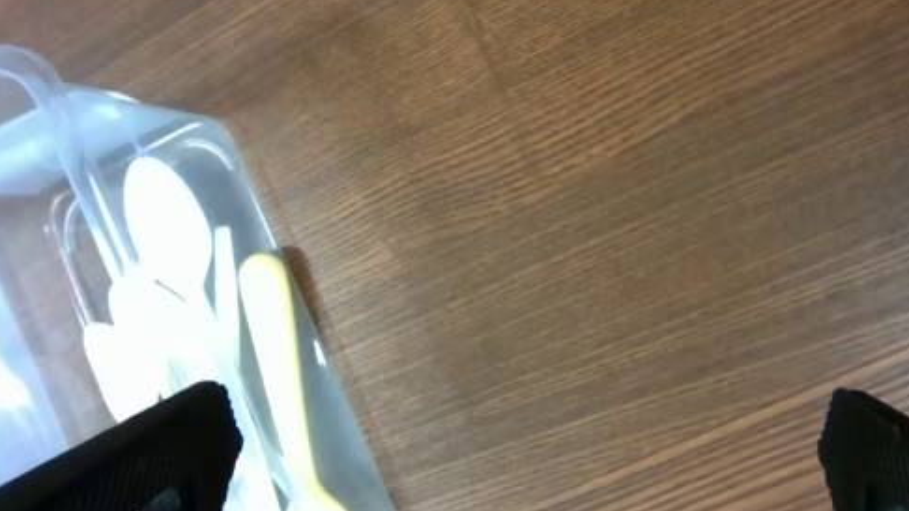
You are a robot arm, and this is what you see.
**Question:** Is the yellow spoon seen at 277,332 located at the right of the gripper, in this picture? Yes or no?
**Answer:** No

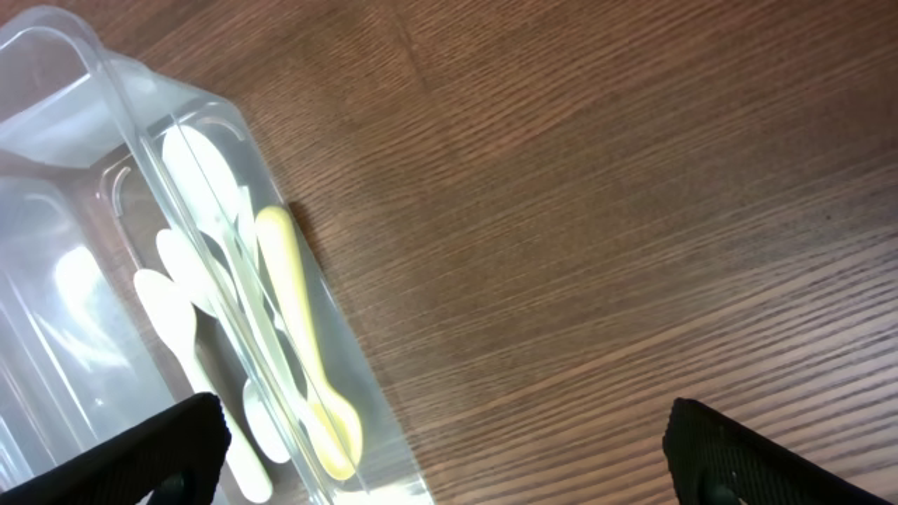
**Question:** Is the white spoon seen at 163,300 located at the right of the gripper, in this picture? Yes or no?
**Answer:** No

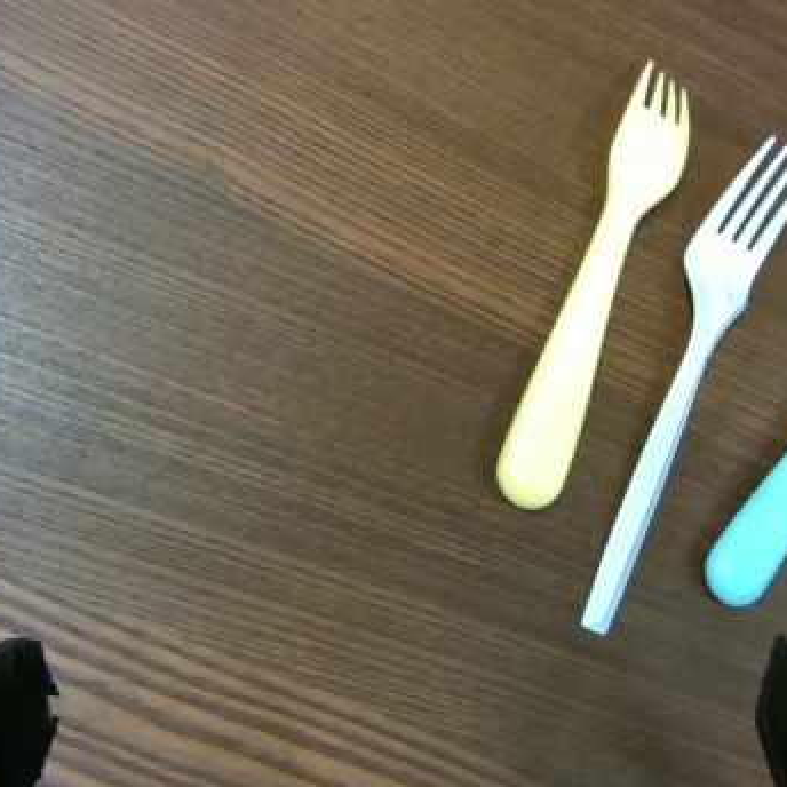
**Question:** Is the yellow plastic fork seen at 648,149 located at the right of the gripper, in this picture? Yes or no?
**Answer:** Yes

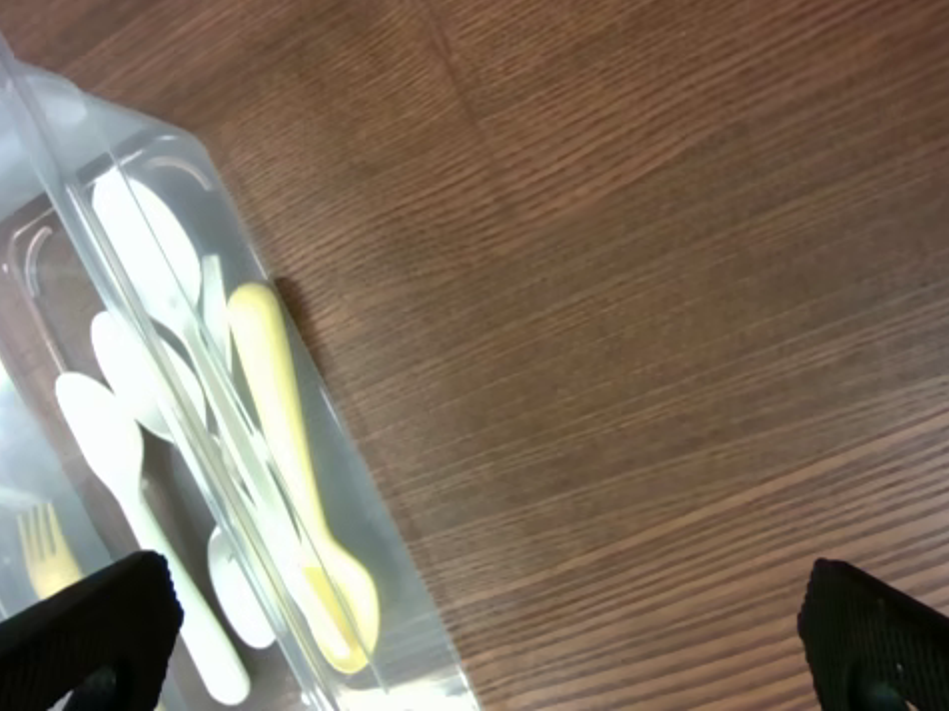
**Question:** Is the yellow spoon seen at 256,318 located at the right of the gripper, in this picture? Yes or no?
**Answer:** No

